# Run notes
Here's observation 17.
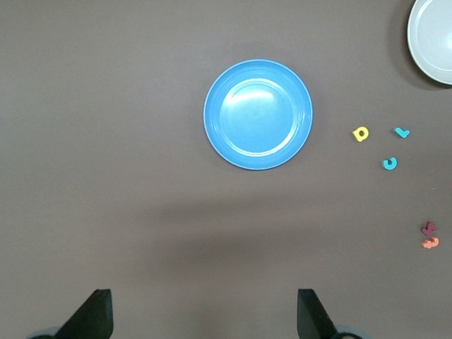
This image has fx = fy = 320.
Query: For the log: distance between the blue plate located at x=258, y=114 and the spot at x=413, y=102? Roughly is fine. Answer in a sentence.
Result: From the blue plate located at x=258, y=114 to the spot at x=413, y=102 it is 30 centimetres.
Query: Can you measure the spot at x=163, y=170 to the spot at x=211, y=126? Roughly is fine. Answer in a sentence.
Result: The spot at x=163, y=170 and the spot at x=211, y=126 are 13 centimetres apart.
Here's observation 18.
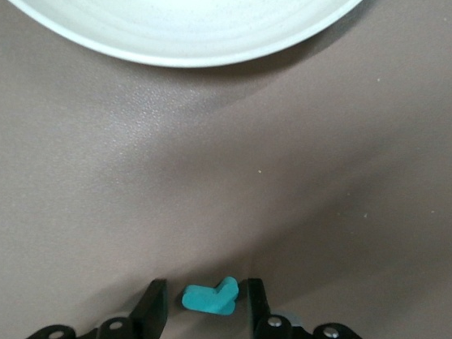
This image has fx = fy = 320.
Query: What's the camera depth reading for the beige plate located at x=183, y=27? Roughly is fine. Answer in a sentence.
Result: The camera depth at the beige plate located at x=183, y=27 is 14 centimetres.
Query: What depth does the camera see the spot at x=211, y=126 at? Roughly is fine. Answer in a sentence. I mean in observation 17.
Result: The spot at x=211, y=126 lies at roughly 58 centimetres from the camera.
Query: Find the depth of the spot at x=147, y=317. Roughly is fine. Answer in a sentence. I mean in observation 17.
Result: The estimated depth of the spot at x=147, y=317 from the camera is 64 centimetres.
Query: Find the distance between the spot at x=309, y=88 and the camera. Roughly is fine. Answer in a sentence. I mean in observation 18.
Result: The spot at x=309, y=88 sits 15 centimetres from the camera.
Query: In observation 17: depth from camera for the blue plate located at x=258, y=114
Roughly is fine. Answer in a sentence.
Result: Relative to the camera, the blue plate located at x=258, y=114 sits at a depth of 59 centimetres.
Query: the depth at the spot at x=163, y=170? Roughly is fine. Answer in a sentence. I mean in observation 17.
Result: The camera depth at the spot at x=163, y=170 is 60 centimetres.
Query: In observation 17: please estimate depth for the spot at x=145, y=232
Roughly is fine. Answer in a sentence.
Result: Judging by eye, the spot at x=145, y=232 is 62 centimetres from the camera.
